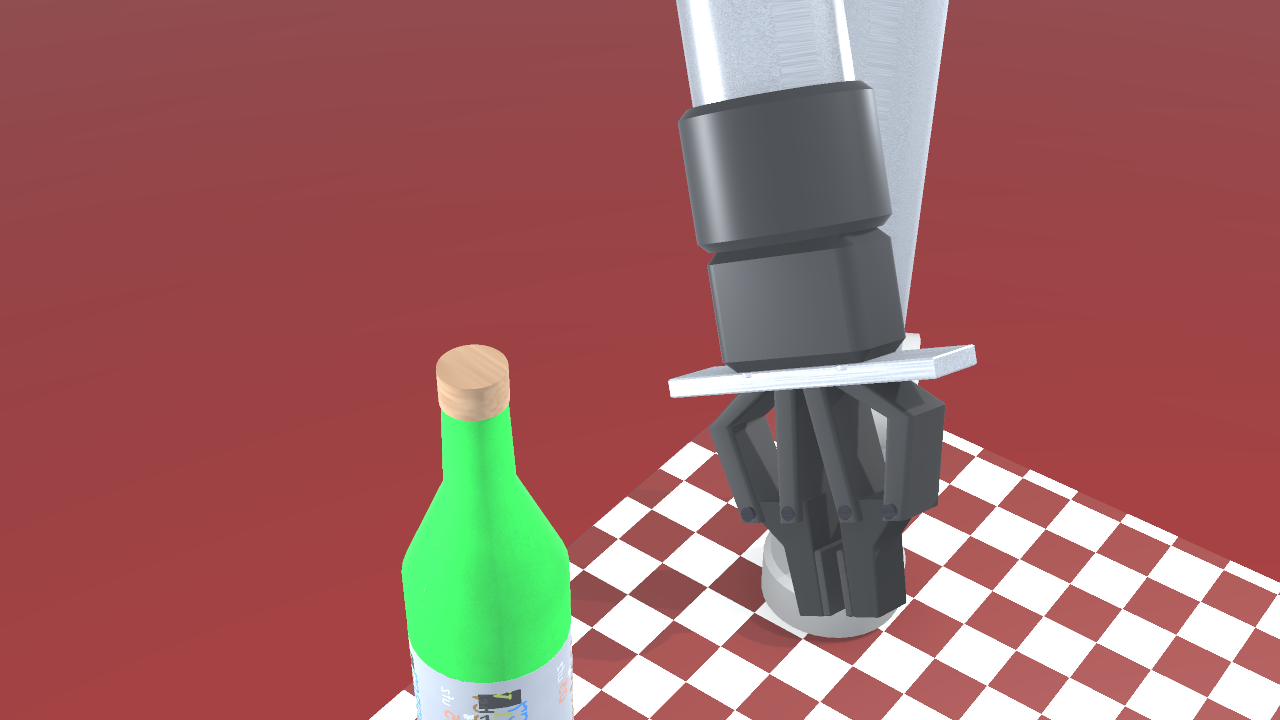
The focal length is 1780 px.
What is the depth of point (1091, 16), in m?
3.426
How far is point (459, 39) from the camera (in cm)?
334.1
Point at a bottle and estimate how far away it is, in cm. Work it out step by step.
Pixel: (486, 567)
Endpoints: (415, 535), (555, 531)
Size in pixels = sqrt((555 - 415)**2 + (535 - 531)**2) = 140 px
Physical size ~ 6.2 cm
Distance from the camera = focal length * physical size / size in pixels = 1780 * 6.2 / 140 = 78.8 cm
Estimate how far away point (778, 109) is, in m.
0.498
